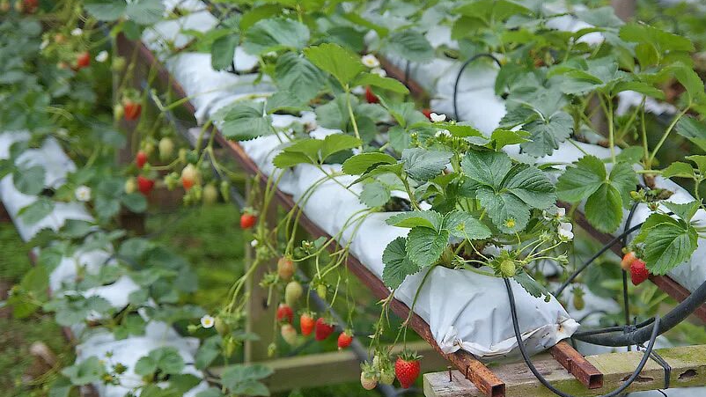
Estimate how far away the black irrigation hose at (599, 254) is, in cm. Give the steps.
Edges: (555, 294), (639, 223)
Actual span ≈ 12.5 cm
Span in pixels = √((639 - 555)² + (294 - 223)²) = 110 px
Focal length ≈ 2540 px
Depth = focal length × actual span / span in pixels = 2540 × 12.5 / 110 = 288.6 cm
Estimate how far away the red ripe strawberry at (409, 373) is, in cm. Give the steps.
Edges: (407, 354), (407, 389)
Actual span ≈ 3.7 cm
Span in pixels = 389 - 354 = 35 px
Depth = focal length × actual span / span in pixels = 2540 × 3.7 / 35 = 268.5 cm
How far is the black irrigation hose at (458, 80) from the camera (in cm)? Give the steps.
Edges: (499, 60), (455, 119)
Actual span ≈ 9.5 cm
Span in pixels = √((499 - 455)² + (119 - 60)²) = 74 px
Depth = focal length × actual span / span in pixels = 2540 × 9.5 / 74 = 326.1 cm
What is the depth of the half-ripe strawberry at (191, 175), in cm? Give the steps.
Edges: (190, 163), (190, 189)
Actual span ≈ 3.4 cm
Span in pixels = 189 - 163 = 26 px
Depth = focal length × actual span / span in pixels = 2540 × 3.4 / 26 = 332.2 cm
